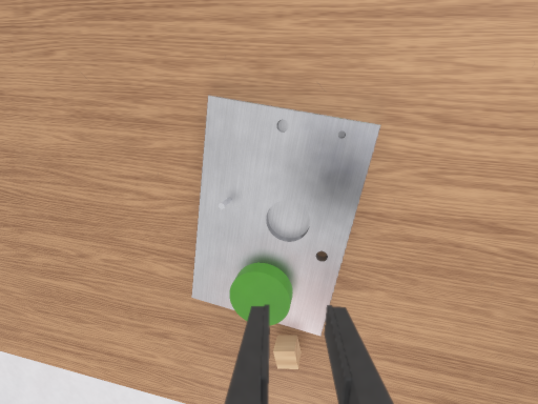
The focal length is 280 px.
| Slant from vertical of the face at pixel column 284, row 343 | 0° |
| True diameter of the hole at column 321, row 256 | 1 cm |
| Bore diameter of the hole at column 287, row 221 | 3 cm |
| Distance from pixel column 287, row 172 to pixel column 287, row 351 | 16 cm |
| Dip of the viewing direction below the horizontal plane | 68° |
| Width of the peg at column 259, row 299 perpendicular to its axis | 5 cm |
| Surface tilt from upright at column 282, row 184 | 90° |
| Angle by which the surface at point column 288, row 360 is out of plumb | 90° |
